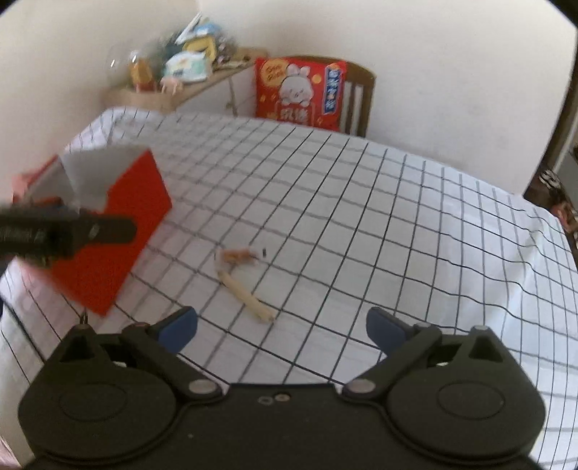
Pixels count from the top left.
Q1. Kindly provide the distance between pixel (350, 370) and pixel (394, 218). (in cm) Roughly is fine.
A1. 21 cm

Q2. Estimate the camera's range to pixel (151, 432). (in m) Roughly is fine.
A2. Approximately 0.04 m.

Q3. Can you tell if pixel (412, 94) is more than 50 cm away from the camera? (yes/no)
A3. yes

